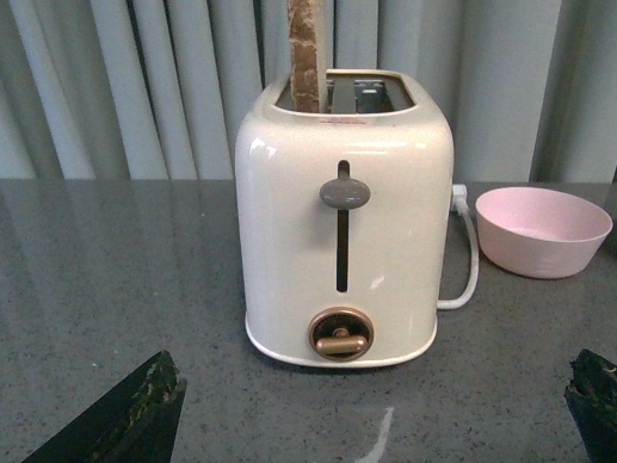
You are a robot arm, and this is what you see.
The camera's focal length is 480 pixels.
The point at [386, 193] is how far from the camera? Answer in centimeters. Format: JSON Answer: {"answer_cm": 25.2}
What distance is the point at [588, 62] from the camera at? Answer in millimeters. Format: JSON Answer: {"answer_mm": 574}
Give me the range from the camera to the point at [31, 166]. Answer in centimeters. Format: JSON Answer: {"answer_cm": 69.5}
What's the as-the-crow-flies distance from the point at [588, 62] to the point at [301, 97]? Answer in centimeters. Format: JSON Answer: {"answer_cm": 44.4}
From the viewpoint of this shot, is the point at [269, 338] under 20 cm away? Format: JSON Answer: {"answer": false}
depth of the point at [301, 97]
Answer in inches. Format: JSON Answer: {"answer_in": 12.6}
